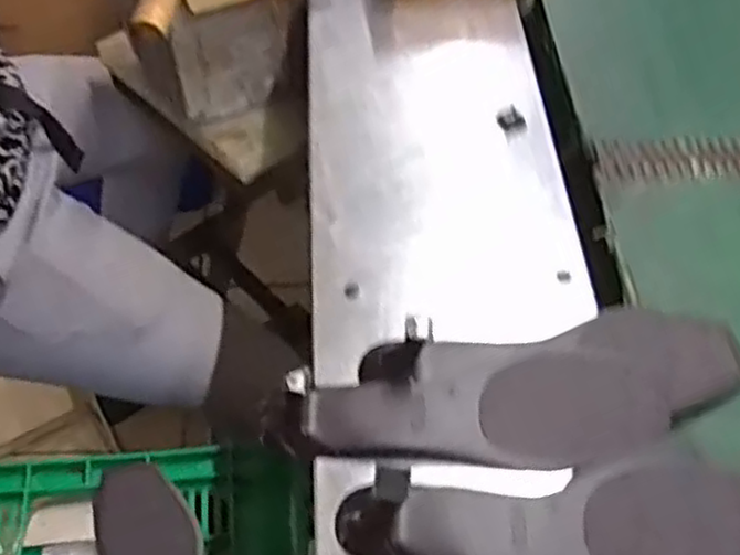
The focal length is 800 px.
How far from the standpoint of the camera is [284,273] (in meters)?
1.316

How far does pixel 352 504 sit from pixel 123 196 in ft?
2.923

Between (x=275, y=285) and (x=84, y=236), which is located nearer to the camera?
(x=84, y=236)

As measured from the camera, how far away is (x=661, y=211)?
0.665 meters

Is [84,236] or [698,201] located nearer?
[698,201]

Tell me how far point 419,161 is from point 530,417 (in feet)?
0.845

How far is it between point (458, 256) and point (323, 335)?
12.9 cm

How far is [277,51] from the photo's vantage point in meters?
0.860

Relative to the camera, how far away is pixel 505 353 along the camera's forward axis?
53.2 cm

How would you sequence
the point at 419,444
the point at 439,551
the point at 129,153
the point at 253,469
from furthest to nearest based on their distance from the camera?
1. the point at 129,153
2. the point at 253,469
3. the point at 419,444
4. the point at 439,551

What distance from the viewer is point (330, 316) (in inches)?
21.85

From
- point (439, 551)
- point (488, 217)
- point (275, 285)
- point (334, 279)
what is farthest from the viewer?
point (275, 285)

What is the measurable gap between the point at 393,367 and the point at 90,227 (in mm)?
423

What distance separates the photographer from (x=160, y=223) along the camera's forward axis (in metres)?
1.382

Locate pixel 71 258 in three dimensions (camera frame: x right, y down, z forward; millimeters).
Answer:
(-287, -16, 764)

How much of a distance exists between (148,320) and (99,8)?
1082 millimetres

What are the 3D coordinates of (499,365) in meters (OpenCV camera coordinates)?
(0.083, 0.059, 0.524)

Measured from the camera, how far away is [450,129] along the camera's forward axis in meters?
0.703

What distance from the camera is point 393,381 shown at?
506mm

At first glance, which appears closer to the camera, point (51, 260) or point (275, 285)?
point (51, 260)

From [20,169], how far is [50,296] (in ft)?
0.410

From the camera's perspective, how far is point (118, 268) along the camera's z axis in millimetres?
788

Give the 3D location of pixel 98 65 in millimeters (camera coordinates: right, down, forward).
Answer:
(-337, -254, 1027)
